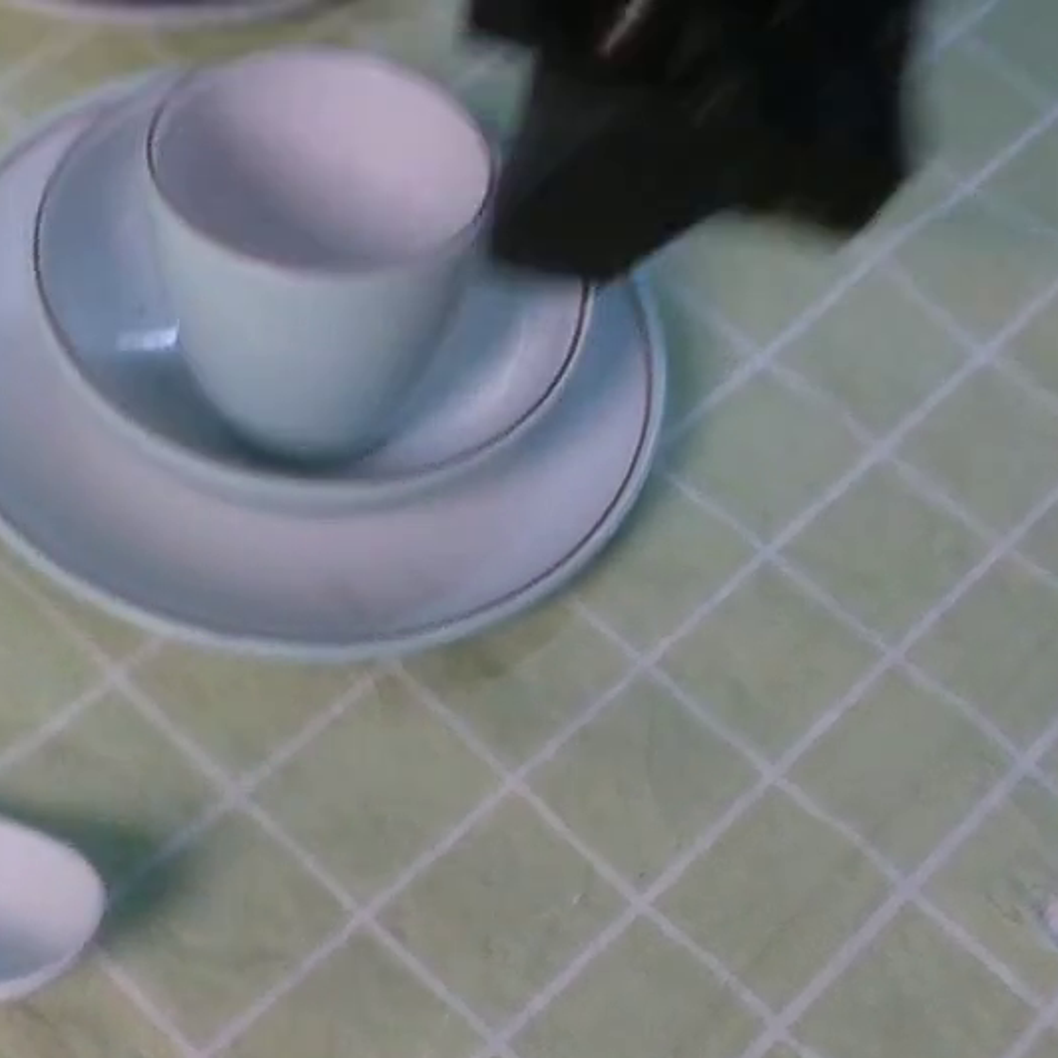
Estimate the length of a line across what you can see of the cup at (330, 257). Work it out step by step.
Actual size ≈ 6.5 cm
Opposite edges: (149, 207), (460, 294)
Size in the image = √((460 − 149)² + (294 − 207)²) = 323 px
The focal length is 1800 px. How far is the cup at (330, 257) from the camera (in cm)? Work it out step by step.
Depth = focal length × actual size / size in the image = 1800 × 6.5 / 323 = 36.2 cm
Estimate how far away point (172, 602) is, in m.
0.400
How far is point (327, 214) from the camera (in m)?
0.396
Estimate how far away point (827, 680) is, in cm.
42.9
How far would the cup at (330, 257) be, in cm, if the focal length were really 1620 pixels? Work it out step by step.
Depth = focal length × actual size / size in the image = 1620 × 6.5 / 323 = 32.6 cm
